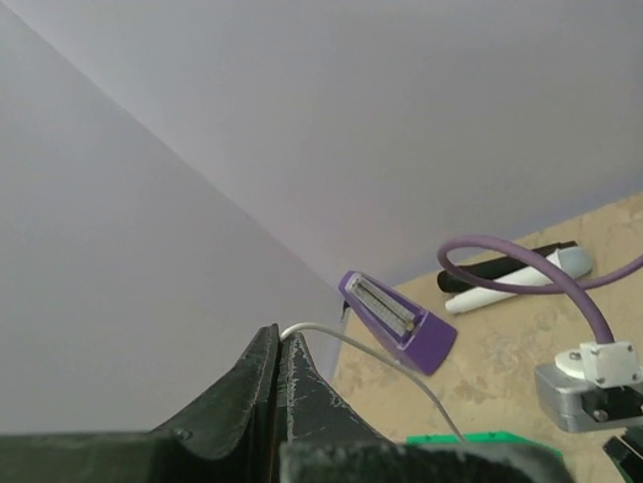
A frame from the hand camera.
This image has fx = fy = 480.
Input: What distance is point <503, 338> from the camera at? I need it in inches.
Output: 28.7 inches
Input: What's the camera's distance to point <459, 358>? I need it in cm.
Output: 76.5 centimetres
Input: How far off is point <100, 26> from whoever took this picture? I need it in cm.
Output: 80.0 centimetres
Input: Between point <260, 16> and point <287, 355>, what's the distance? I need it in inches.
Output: 28.0 inches
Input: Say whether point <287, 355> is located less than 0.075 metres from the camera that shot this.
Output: no
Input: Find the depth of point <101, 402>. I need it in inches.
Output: 26.5 inches
